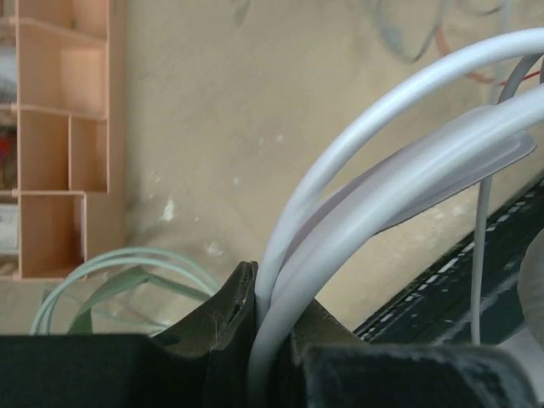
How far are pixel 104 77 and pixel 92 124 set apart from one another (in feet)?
0.169

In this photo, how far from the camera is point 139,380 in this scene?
33 millimetres

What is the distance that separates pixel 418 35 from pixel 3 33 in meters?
0.444

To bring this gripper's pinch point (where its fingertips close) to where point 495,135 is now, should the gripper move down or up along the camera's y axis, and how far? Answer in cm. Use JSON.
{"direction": "up", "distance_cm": 4.0}

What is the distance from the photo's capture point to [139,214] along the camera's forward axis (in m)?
0.439

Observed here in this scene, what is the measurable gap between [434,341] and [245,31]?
43.0 cm

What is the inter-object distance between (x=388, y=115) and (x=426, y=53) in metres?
0.396

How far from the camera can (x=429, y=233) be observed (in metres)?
0.428

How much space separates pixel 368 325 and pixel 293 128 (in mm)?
250

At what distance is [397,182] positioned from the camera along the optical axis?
0.078 meters

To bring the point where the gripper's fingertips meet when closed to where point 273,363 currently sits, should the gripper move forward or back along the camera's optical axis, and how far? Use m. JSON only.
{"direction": "back", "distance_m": 0.060}

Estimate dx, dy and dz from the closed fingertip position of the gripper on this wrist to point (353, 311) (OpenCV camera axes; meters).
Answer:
(0.098, 0.103, 0.284)

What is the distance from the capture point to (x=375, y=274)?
43.1cm

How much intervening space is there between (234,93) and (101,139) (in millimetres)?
158

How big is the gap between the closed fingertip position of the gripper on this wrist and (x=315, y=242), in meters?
0.064

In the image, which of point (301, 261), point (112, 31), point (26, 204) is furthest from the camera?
point (112, 31)

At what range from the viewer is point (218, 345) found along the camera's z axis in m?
0.068

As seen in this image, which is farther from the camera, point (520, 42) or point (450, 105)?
point (450, 105)

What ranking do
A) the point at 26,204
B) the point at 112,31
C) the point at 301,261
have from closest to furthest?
the point at 301,261, the point at 26,204, the point at 112,31

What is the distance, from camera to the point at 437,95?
1.394 ft

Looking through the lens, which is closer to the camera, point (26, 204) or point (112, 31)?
point (26, 204)

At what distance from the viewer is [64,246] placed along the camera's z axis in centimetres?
41.1

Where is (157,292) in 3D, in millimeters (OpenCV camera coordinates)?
(-135, 106, 439)

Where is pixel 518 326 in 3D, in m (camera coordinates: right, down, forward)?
(0.293, 0.146, 0.415)

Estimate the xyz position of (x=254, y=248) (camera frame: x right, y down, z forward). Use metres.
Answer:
(-0.020, 0.053, 0.434)

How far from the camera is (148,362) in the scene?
3.5 cm

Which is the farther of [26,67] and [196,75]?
[196,75]
